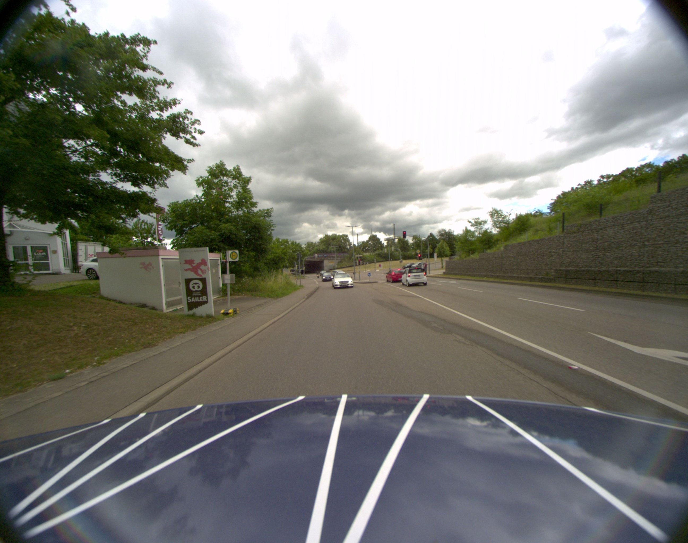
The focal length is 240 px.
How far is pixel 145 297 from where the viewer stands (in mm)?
9991

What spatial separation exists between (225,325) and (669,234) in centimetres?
1635

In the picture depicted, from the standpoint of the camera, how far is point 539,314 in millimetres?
7754

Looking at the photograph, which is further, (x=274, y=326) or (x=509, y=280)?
(x=509, y=280)

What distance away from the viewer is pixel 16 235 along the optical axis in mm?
18278

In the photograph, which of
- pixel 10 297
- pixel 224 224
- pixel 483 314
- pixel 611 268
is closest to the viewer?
pixel 10 297

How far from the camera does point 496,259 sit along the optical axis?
2081 cm

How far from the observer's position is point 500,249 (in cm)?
2388

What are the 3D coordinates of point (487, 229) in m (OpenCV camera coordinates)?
(16.62, -5.24, 28.25)

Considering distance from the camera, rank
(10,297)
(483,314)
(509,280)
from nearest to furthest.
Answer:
(10,297)
(483,314)
(509,280)

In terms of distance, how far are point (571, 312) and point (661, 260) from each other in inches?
196

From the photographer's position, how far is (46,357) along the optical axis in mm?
4431

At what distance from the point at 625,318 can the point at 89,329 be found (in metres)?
13.9

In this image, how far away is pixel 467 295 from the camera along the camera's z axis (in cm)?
1306

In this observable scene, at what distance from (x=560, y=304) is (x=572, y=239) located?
6.42 metres

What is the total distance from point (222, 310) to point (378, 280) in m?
25.4

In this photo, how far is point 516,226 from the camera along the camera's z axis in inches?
953

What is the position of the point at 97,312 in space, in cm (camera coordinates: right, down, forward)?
(-662, 102, 645)

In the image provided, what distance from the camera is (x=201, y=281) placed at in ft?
27.0

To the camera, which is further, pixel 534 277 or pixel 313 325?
pixel 534 277

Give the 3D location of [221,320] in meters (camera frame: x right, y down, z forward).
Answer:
(-4.55, 1.70, 8.87)

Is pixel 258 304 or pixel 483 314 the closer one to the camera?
pixel 483 314

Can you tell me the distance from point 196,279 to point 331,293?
37.7 ft
